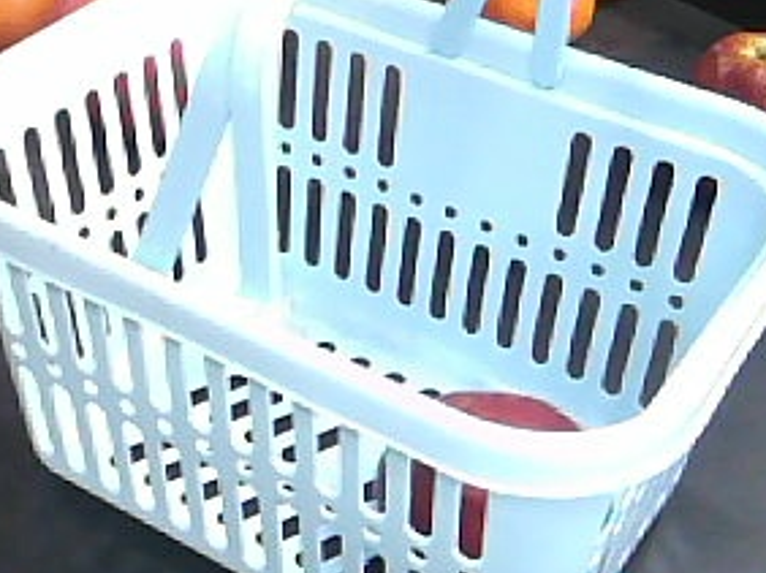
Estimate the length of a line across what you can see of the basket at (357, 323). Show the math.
Physical size ≈ 28.0 cm
Edge pixels: (71, 480), (750, 109)
Size in the image = √((750 - 71)² + (480 - 109)²) = 774 px
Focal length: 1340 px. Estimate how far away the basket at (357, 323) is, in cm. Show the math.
Depth = focal length × physical size / size in the image = 1340 × 28.0 / 774 = 48.5 cm
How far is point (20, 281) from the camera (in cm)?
43.5
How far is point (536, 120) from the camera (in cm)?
50.2
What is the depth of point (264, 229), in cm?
35.6
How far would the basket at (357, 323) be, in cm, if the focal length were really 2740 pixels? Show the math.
Depth = focal length × physical size / size in the image = 2740 × 28.0 / 774 = 99.1 cm
